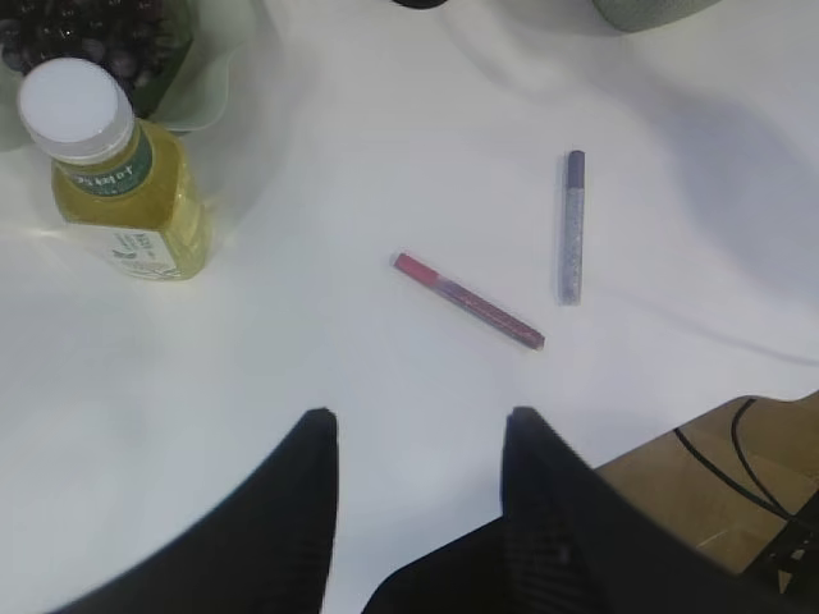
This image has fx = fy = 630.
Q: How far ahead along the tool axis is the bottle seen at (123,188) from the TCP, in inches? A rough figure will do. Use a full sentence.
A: Moving straight along its axis, the tool tip reaches the level of the bottle seen at (123,188) after 8 in.
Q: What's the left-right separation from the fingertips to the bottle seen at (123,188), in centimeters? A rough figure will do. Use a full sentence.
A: Lining my fingers up with the bottle seen at (123,188) takes a sideways move of 14 cm to the left.
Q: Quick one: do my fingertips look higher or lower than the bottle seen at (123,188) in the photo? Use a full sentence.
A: The fingertips are lower in the photo.
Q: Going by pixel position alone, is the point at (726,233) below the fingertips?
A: No.
